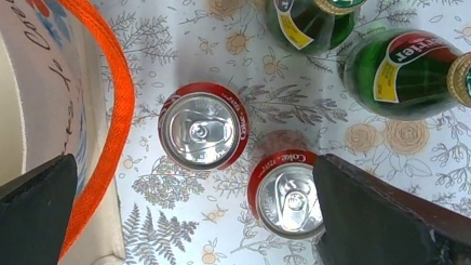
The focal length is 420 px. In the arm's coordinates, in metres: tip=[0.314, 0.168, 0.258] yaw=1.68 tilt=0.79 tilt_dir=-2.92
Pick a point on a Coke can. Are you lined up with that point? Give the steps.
Coke can: pixel (204, 119)
Spot straight below the gripper: (221, 119)
Error right in the picture ~ -0.012 m
Error up in the picture ~ 0.000 m
Picture right, in the arm's axes = (cos(yaw), sin(yaw)) = (cos(1.68), sin(1.68)) = (-0.109, 0.994)
Picture up, in the arm's axes = (-sin(yaw), cos(yaw)) = (-0.994, -0.109)
Move = error right * picture right + error up * picture up = -0.012 * (-0.109, 0.994) + 0.000 * (-0.994, -0.109) = (0.001, -0.012) m
Target = tip + move = (0.314, 0.168) + (0.001, -0.012) = (0.315, 0.156) m
Distance to move = sqrt(0.001**2 + (-0.012)**2) = 0.012 m
Lined up (within 0.02 m)? 0.012 < 0.02, so yes
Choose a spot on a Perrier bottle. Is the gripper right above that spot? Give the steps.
Perrier bottle: pixel (405, 74)
Spot straight below the gripper: (221, 119)
Error right in the picture ~ 0.112 m
Error up in the picture ~ 0.030 m
Picture right, in the arm's axes = (cos(yaw), sin(yaw)) = (cos(1.68), sin(1.68)) = (-0.109, 0.994)
Picture up, in the arm's axes = (-sin(yaw), cos(yaw)) = (-0.994, -0.109)
Move = error right * picture right + error up * picture up = 0.112 * (-0.109, 0.994) + 0.030 * (-0.994, -0.109) = (-0.042, 0.108) m
Target = tip + move = (0.314, 0.168) + (-0.042, 0.108) = (0.272, 0.276) m
Distance to move = sqrt((-0.042)**2 + 0.108**2) = 0.116 m
Lined up (within 0.02 m)? 0.116 >= 0.02, so no
